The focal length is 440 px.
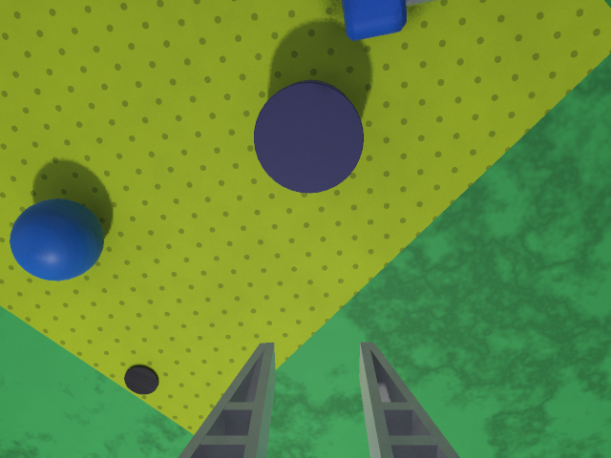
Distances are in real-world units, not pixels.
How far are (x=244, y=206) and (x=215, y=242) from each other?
0.03m

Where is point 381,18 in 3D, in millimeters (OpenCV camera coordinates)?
(30, -83, 173)

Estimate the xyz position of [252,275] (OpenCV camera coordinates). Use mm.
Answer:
(-29, 25, 238)

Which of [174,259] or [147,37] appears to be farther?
[174,259]

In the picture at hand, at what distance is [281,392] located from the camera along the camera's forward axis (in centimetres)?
26.5

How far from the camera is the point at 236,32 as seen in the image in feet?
0.64

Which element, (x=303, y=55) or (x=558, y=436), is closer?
(x=303, y=55)

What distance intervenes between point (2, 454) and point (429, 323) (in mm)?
292

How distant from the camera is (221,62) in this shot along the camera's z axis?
0.658 feet

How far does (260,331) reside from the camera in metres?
0.25

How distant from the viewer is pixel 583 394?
0.26m

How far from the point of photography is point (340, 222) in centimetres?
22.5

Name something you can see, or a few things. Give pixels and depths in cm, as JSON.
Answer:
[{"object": "cylinder", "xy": [308, 136], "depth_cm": 17.5}, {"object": "ball", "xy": [56, 239], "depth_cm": 19.5}, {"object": "coin", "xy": [141, 380], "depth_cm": 26.2}]

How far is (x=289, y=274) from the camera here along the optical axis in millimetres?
236

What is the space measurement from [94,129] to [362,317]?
0.17m

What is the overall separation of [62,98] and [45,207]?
5.3cm

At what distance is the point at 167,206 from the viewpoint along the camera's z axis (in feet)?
0.74

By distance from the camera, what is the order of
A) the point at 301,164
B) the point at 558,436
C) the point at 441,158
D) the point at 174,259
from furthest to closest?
the point at 558,436 → the point at 174,259 → the point at 441,158 → the point at 301,164
